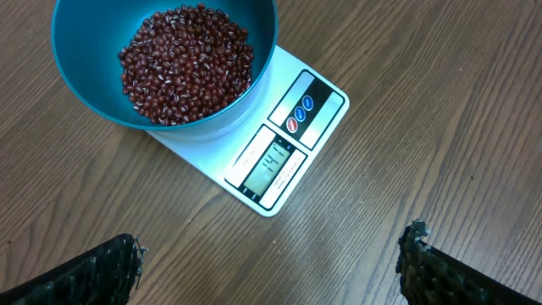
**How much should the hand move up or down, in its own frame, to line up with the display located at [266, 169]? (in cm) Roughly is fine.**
The up/down offset of the display located at [266, 169] from the tool axis, in gripper coordinates, is 6 centimetres down.

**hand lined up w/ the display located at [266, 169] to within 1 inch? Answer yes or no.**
No.

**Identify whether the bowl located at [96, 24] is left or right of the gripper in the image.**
Relative to the end effector, the bowl located at [96, 24] falls on the left.

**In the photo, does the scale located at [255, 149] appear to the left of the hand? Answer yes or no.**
Yes.

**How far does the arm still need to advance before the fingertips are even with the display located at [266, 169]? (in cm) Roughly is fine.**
The approach depth from the fingertips to the display located at [266, 169] is about 16 centimetres.

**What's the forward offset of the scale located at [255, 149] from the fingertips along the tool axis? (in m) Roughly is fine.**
For the fingertips to be even with the scale located at [255, 149], the arm must advance 0.17 metres.

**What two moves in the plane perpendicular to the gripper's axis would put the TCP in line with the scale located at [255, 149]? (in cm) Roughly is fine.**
Aligning the claw with the scale located at [255, 149] in the end effector's frame takes 2 centimetres left and 4 centimetres down.

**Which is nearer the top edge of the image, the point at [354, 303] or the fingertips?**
The fingertips are nearer the top of the image than the point at [354, 303].

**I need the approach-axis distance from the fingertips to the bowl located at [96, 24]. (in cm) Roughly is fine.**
Ignoring sideways offset, the bowl located at [96, 24] is ahead of the fingertips along the gripper's pointing direction by 18 centimetres.

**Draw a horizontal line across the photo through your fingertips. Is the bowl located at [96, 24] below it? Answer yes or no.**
No.

